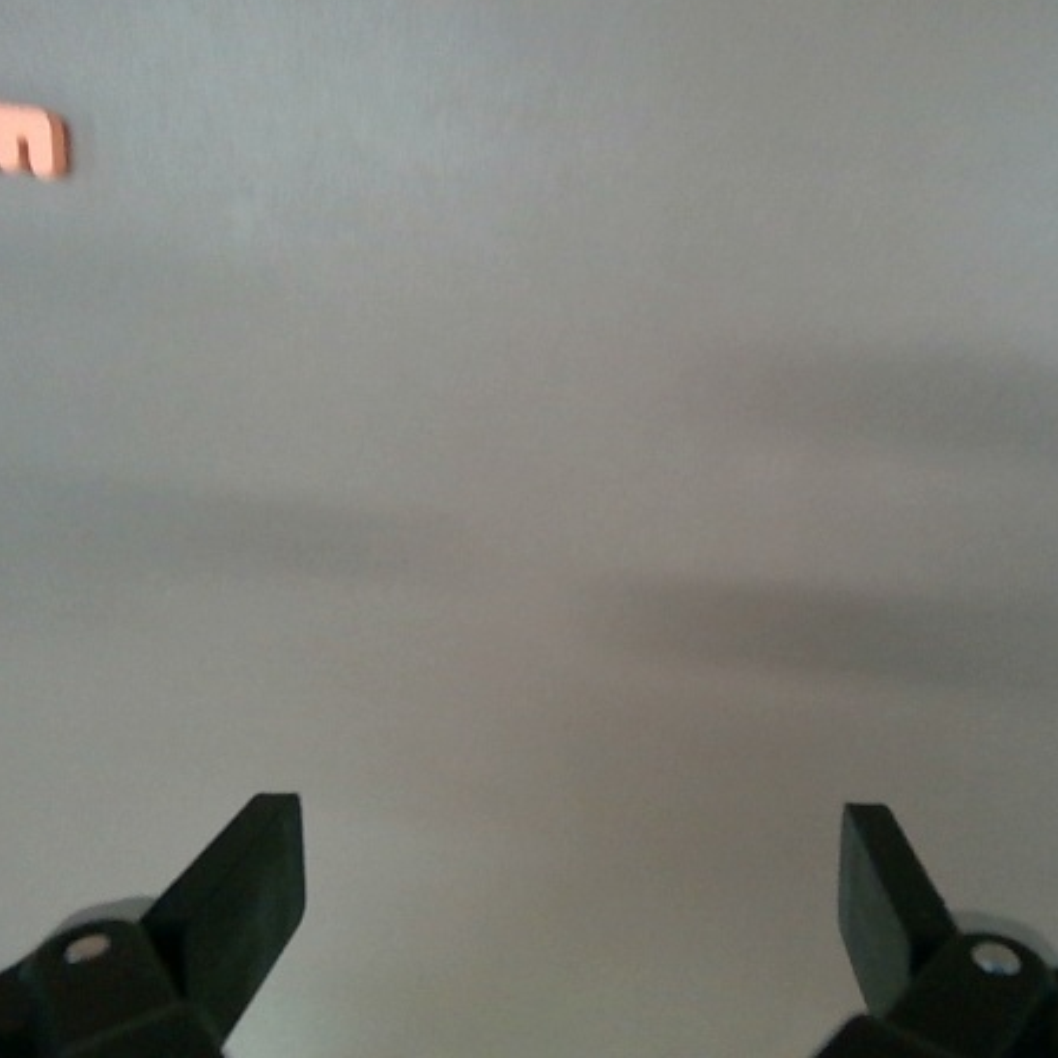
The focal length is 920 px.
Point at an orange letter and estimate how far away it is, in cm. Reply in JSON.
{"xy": [15, 140], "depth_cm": 30.6}
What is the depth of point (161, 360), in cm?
33.1
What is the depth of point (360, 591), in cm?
35.3
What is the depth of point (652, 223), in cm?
30.9
